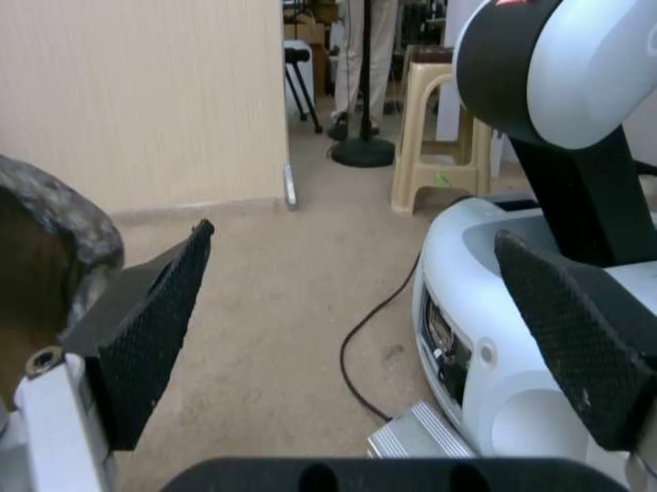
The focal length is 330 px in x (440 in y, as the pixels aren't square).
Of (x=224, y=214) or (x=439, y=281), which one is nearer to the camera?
(x=439, y=281)

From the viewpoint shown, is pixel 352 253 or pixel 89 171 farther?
pixel 89 171

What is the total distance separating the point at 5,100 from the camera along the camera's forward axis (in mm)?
1133

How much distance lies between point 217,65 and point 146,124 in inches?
12.39

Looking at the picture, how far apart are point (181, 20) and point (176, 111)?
0.24 meters

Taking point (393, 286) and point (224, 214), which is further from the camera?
point (224, 214)

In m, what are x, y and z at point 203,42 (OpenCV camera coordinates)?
(-0.460, -0.559, 1.203)

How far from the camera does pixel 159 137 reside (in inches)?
49.97

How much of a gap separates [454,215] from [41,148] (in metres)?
1.42

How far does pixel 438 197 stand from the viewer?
4.740 ft

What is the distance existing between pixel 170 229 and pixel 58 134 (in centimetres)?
47.4

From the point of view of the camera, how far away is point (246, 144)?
1.34 meters

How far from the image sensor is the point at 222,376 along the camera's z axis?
681 mm

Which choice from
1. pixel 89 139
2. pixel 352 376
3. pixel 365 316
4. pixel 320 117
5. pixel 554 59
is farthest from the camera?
pixel 320 117

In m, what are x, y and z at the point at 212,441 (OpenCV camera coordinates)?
(-0.202, 0.250, 0.569)

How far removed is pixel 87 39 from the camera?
1128 mm

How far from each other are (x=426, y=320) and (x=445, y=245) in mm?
116

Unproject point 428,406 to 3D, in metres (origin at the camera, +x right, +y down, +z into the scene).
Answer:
(0.162, 0.199, 0.550)

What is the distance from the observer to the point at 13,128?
116.2 centimetres

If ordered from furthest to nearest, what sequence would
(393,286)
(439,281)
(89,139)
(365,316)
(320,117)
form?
1. (320,117)
2. (89,139)
3. (393,286)
4. (365,316)
5. (439,281)

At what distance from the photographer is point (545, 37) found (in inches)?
13.97

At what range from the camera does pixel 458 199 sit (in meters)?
1.35

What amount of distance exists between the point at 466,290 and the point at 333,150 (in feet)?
4.79
